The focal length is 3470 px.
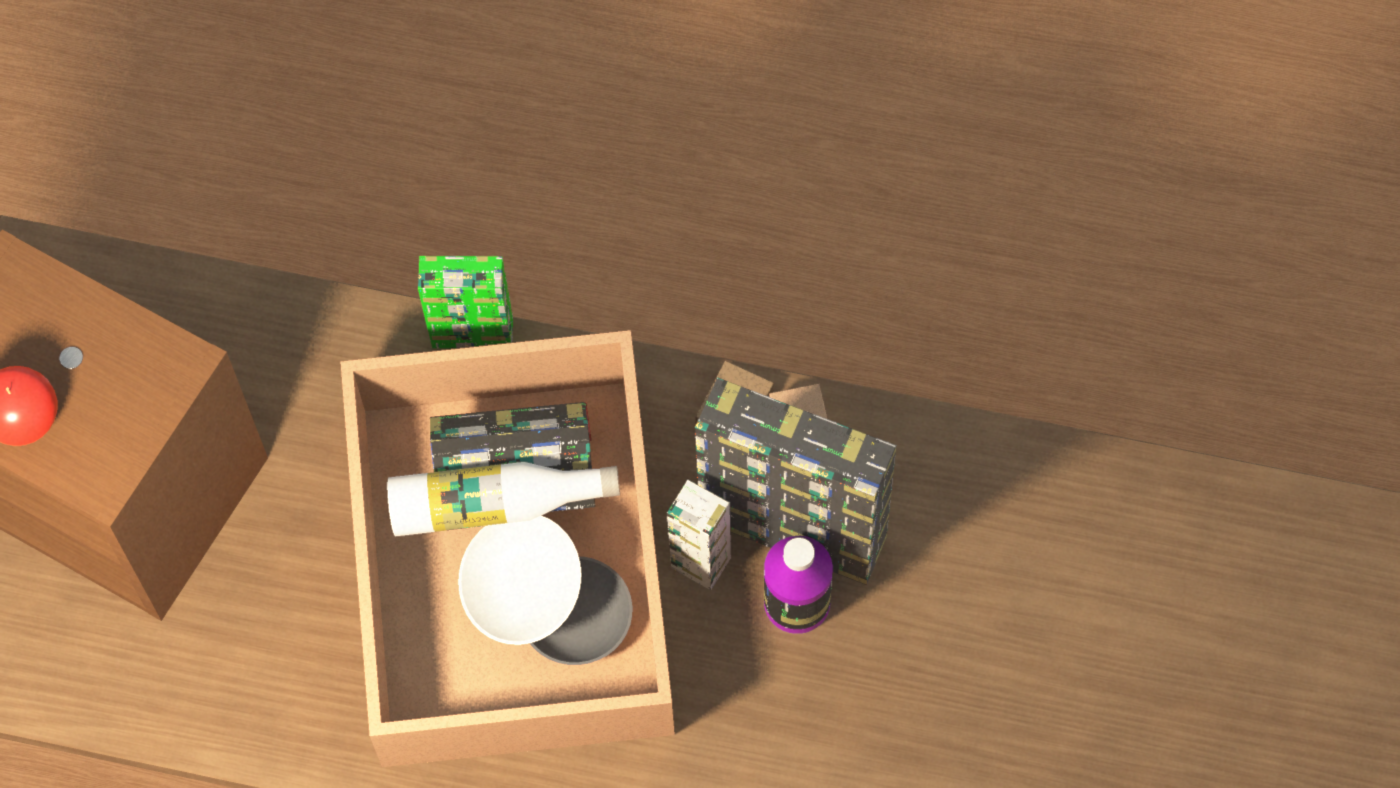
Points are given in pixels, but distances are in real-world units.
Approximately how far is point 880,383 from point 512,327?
90.8 centimetres

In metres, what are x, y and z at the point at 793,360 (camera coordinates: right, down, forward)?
(0.122, -0.044, 4.514)

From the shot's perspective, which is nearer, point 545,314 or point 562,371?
point 562,371

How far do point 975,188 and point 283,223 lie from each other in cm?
91.8

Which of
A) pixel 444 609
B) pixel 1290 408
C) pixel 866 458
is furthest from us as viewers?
pixel 1290 408

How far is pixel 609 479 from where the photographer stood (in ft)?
11.491

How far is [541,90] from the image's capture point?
4659 mm

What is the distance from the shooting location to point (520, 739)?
3.499 metres

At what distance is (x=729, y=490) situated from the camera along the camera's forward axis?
349.9cm

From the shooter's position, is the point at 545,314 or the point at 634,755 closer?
the point at 634,755

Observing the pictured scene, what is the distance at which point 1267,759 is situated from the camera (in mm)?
3527

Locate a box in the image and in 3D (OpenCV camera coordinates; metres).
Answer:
[699, 534], at (-0.001, 0.140, 3.448)

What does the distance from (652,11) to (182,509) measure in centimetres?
144.3

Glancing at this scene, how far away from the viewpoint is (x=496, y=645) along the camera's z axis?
11.746ft

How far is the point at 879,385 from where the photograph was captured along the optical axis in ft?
14.763

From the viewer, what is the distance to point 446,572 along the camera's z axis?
3.609m

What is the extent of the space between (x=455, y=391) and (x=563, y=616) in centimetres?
29.0

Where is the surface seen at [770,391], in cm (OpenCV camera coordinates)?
(7.4, -0.3, 366.2)
